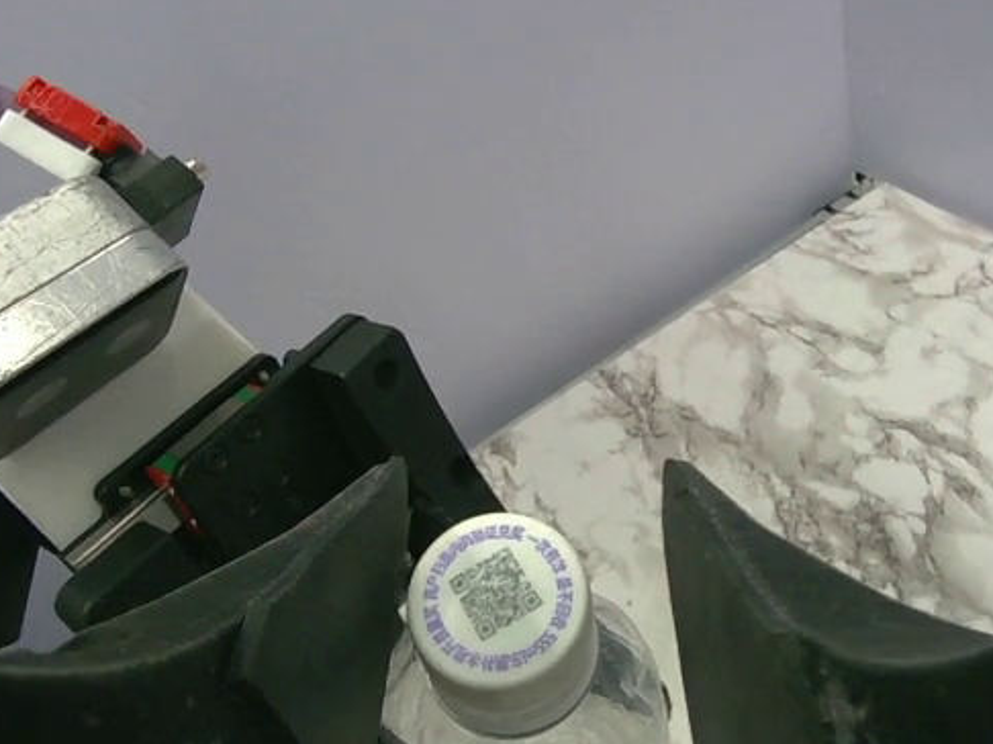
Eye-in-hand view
Is the width of the white cap at column 501, row 606 small enough for fingers that open to 1 centimeter? Answer yes or no.
Answer: No.
camera frame: the location of the white cap at column 501, row 606 relative to the bottle at column 524, row 716, as left/right, up/down, forward/back distances? Give it in centimetres. Count right and down and forward as positive.
Answer: [-0.3, -1.9, -0.5]
